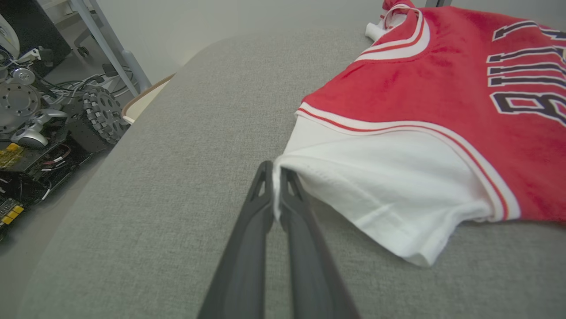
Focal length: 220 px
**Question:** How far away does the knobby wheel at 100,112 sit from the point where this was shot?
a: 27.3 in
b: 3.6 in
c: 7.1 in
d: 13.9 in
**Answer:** a

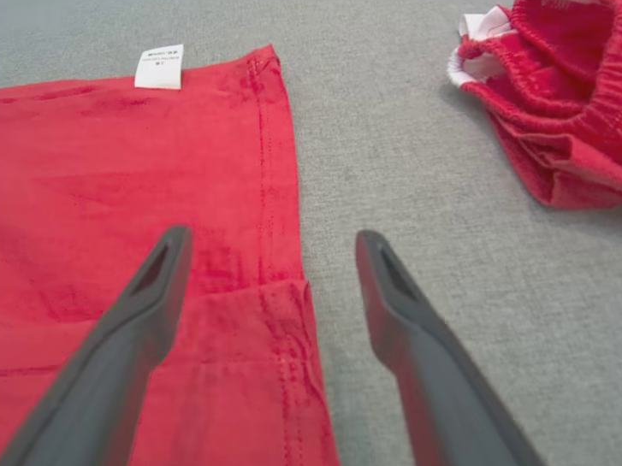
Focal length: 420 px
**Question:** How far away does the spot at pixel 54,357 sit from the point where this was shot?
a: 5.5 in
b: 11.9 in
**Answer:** a

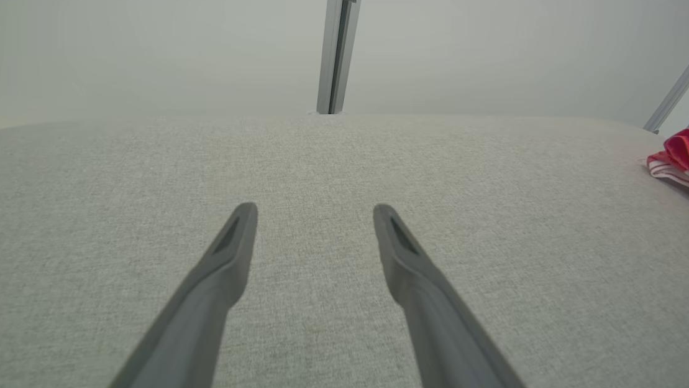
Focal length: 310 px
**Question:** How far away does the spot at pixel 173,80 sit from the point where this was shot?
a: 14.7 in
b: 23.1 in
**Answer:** b

